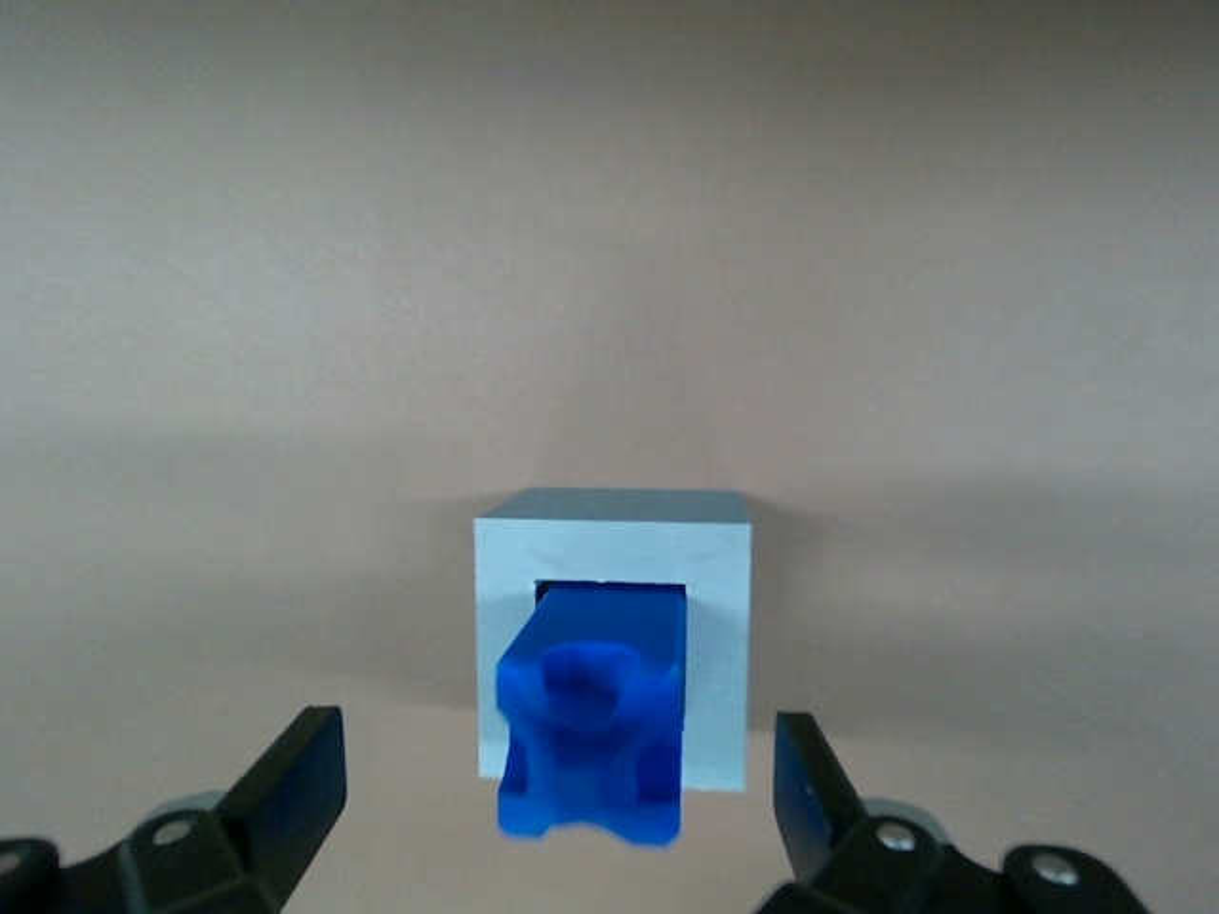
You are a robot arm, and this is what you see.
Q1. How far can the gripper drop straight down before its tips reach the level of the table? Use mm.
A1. 165 mm

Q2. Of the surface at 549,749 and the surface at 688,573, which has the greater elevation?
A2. the surface at 549,749

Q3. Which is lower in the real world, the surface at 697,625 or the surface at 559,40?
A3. the surface at 559,40

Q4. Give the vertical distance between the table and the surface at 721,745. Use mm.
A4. 80 mm

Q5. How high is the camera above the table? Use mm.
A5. 314 mm

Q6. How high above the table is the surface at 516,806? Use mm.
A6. 138 mm

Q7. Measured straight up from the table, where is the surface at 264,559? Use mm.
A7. 0 mm

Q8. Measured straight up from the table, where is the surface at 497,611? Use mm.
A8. 82 mm

